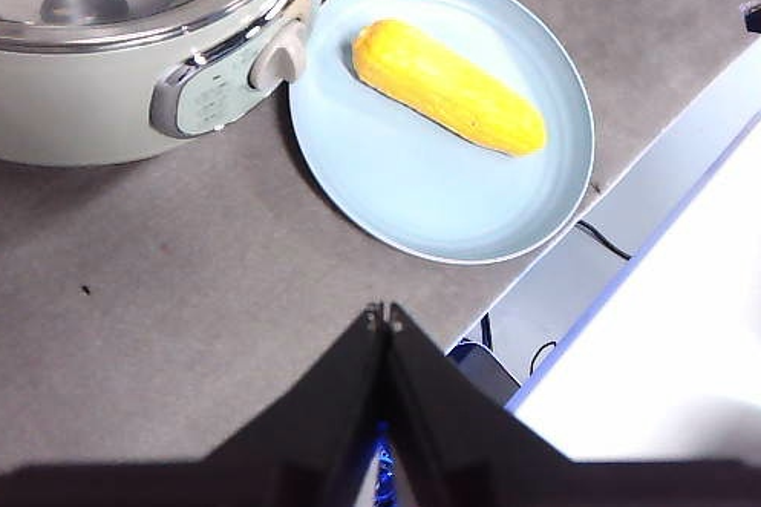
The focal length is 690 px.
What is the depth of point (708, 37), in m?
0.539
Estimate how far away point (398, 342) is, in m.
0.111
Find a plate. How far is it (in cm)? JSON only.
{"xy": [444, 199], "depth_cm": 42.2}
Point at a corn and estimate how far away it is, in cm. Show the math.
Pixel: (397, 58)
Edge pixels: (357, 36), (544, 143)
Size in the image = sqrt((544 - 357)^2 + (143 - 36)^2) = 215 px
Actual size: about 13.4 cm
Distance from the camera = focal length * actual size / size in the image = 690 * 13.4 / 215 = 43.0 cm
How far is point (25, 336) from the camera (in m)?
0.341
